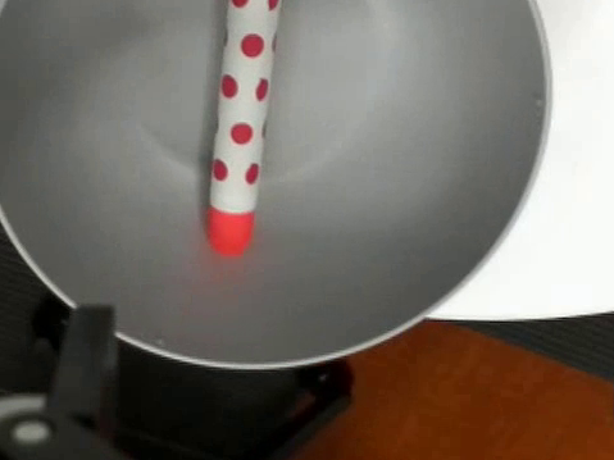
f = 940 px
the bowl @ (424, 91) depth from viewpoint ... 13.2 in
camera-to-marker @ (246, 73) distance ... 11.9 in
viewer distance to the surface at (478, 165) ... 12.6 in
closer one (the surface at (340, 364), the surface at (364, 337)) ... the surface at (364, 337)
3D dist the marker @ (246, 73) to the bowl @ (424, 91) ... 2.7 in
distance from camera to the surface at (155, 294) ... 12.5 in
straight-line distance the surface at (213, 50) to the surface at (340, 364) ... 40.1 in
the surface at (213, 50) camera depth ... 12.9 in
